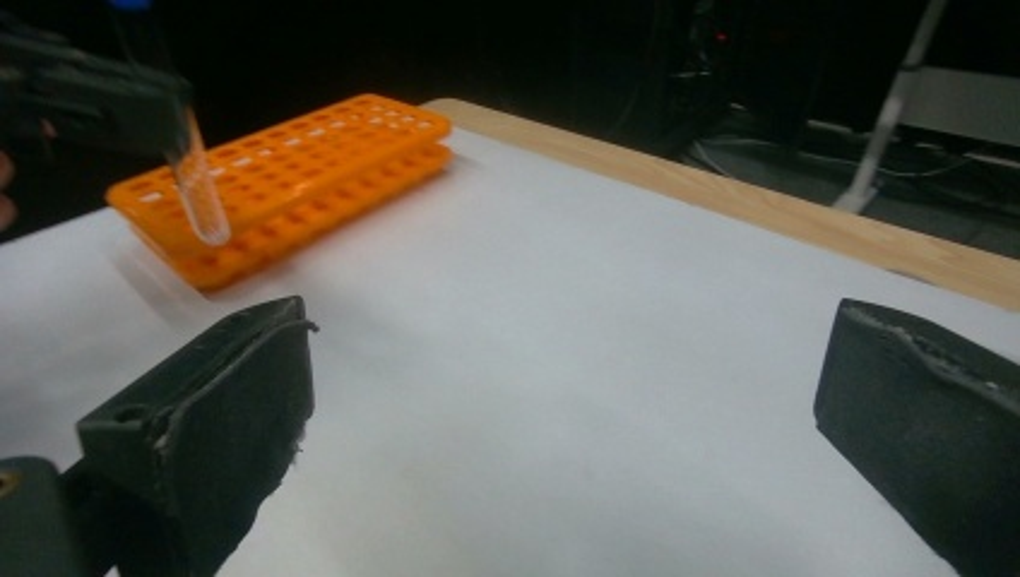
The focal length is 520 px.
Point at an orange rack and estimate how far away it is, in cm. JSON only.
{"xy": [316, 169], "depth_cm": 39.1}
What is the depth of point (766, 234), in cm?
37.6
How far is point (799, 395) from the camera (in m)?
0.266
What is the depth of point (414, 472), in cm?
24.4
